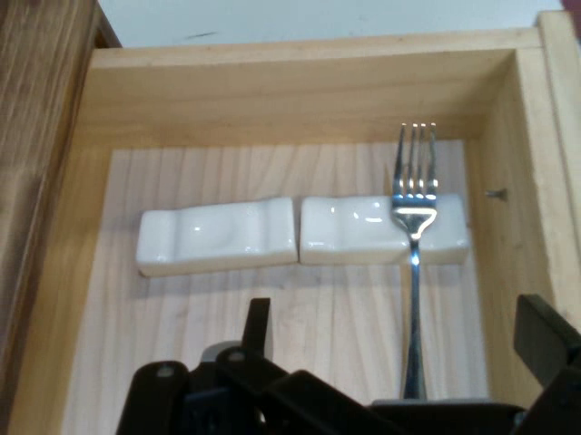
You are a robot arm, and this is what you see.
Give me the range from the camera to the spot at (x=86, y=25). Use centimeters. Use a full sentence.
Measured from the camera, the spot at (x=86, y=25) is 32.9 cm away.
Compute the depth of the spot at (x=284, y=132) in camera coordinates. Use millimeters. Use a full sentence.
Seen from the camera, the spot at (x=284, y=132) lies at a depth of 390 mm.
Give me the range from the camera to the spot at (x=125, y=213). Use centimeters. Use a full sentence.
The depth of the spot at (x=125, y=213) is 39.5 cm.
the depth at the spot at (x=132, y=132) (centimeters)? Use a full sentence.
The camera is separated from the spot at (x=132, y=132) by 39.6 cm.
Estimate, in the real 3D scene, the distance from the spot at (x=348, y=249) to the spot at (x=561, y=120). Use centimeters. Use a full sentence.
A straight line from the spot at (x=348, y=249) to the spot at (x=561, y=120) would be 13.9 cm long.
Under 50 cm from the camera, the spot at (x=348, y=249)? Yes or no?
yes
